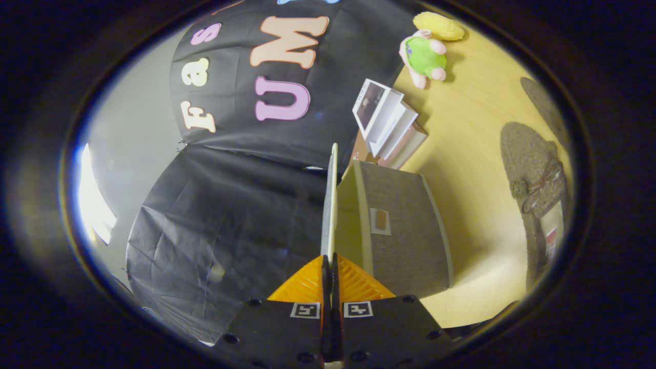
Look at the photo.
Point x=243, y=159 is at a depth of 103 cm.
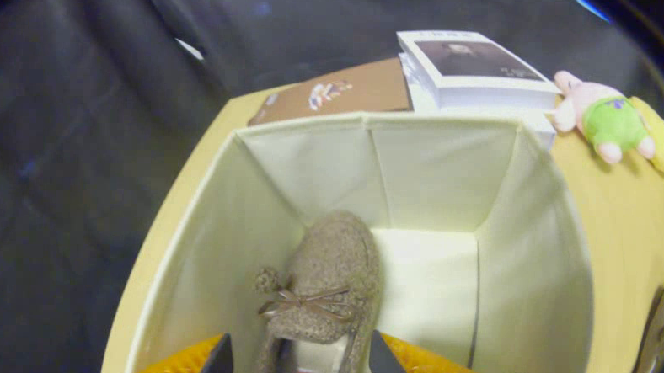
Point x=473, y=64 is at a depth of 31 cm.
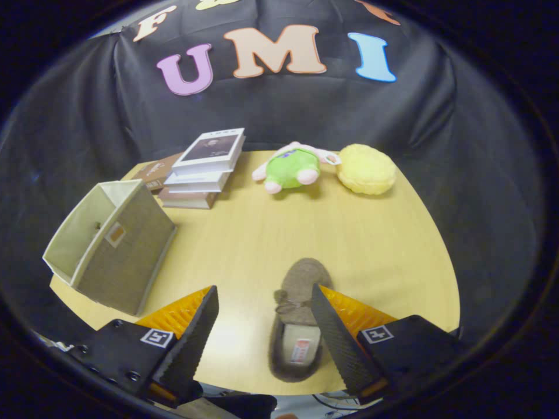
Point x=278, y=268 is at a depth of 34 cm.
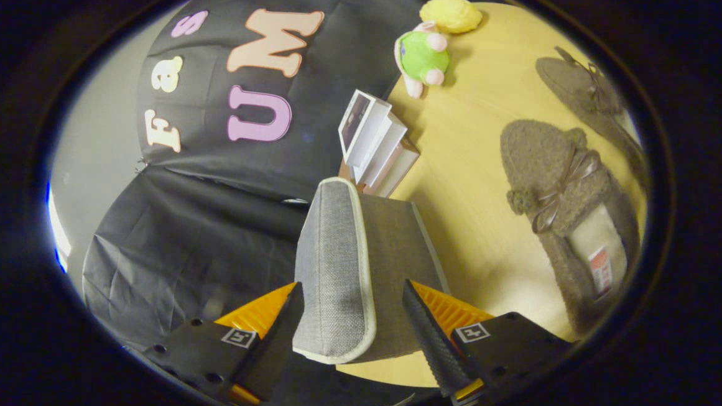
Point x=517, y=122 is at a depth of 19 cm.
